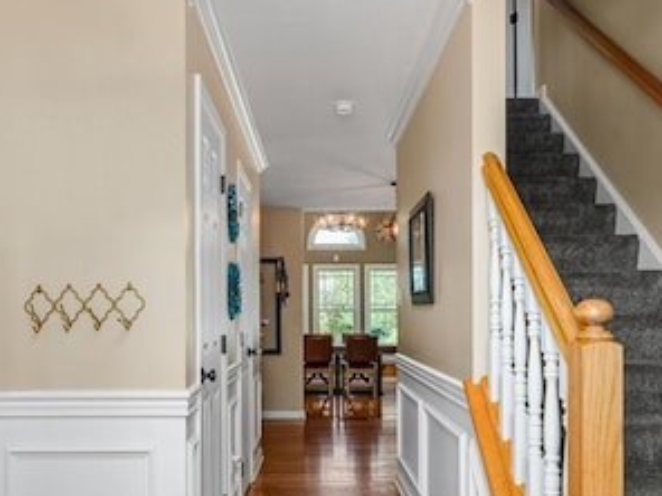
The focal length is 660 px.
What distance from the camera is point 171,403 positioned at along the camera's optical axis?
2.31m

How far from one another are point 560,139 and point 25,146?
10.2 feet

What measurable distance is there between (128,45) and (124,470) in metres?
1.55

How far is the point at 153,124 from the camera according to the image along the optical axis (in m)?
2.40

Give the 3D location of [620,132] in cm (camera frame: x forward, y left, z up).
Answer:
(345, -147, 57)

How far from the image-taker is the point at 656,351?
267cm

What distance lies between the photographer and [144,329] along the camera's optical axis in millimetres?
2340

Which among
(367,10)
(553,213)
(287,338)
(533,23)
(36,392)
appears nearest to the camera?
(36,392)

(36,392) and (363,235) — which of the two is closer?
(36,392)

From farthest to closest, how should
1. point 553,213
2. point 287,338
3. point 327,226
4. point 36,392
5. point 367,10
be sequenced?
point 327,226 → point 287,338 → point 553,213 → point 367,10 → point 36,392

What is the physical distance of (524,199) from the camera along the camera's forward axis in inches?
143

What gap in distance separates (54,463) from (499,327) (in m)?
1.65

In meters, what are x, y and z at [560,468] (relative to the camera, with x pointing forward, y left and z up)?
(1.75, -0.62, -0.60)

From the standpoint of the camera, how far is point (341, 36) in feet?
10.2

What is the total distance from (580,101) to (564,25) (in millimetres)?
651

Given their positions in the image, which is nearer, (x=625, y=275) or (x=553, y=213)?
(x=625, y=275)

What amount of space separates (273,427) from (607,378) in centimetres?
574

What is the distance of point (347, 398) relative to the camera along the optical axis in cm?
785

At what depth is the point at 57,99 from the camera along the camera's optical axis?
241 cm

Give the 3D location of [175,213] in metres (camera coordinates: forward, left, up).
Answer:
(2.37, 0.57, 0.12)

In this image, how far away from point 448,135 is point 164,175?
125 cm

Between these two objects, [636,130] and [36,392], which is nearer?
[36,392]

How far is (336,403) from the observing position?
7939 mm
